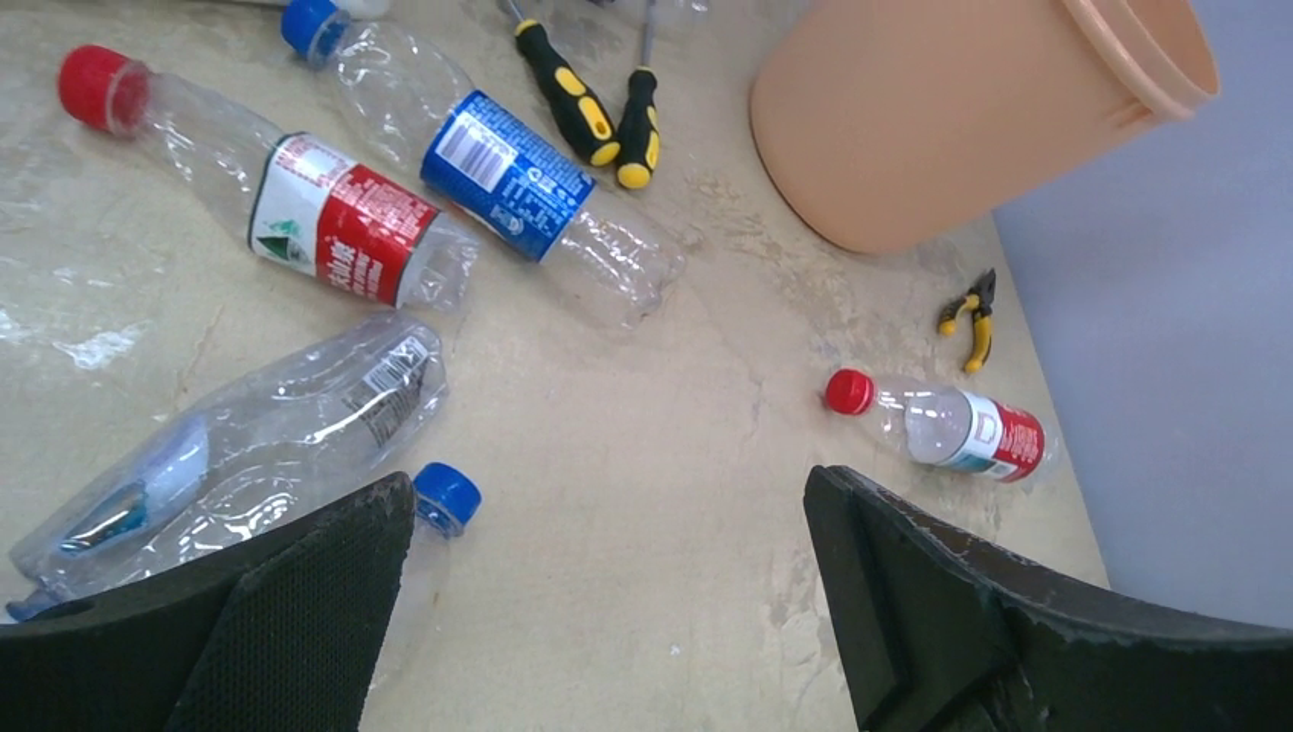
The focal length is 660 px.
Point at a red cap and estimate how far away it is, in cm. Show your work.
Pixel: (101, 77)
Endpoints: (88, 124), (117, 53)
Size in pixels = sqrt((117 - 88)**2 + (124 - 53)**2) = 77 px
Physical size ~ 3.1 cm
Distance from the camera = focal length * physical size / size in pixels = 660 * 3.1 / 77 = 26.6 cm
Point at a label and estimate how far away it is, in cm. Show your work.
Pixel: (491, 163)
Endpoints: (442, 129), (567, 222)
Size in pixels = sqrt((567 - 442)**2 + (222 - 129)**2) = 156 px
Physical size ~ 7.5 cm
Distance from the camera = focal length * physical size / size in pixels = 660 * 7.5 / 156 = 31.7 cm
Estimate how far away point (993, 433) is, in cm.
49.1
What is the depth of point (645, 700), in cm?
33.6
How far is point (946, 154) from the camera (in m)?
0.443
